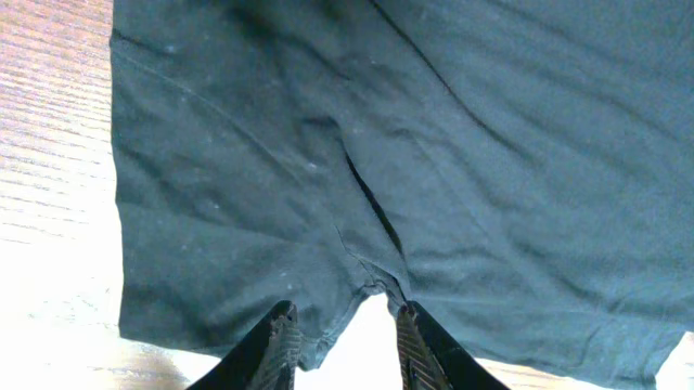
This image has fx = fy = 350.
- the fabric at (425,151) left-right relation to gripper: right
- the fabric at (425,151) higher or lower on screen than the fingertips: higher
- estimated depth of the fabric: 0.214 metres
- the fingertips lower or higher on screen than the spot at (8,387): higher
